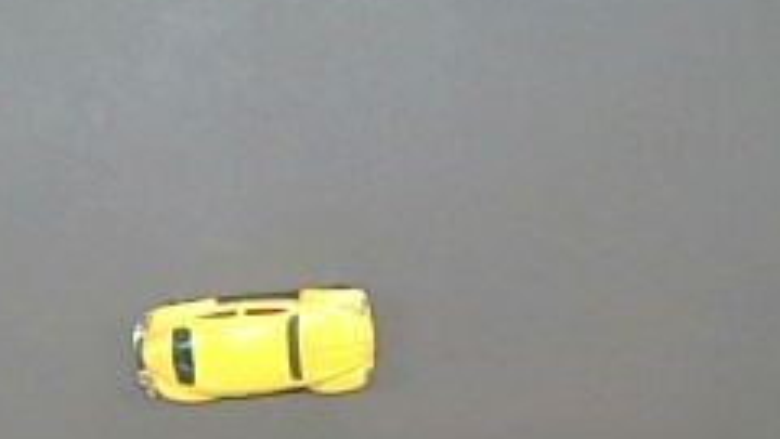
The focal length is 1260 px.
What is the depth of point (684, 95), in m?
0.578
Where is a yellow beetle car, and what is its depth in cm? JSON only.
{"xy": [255, 343], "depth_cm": 55.9}
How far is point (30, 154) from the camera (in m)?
0.580
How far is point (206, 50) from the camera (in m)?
0.575
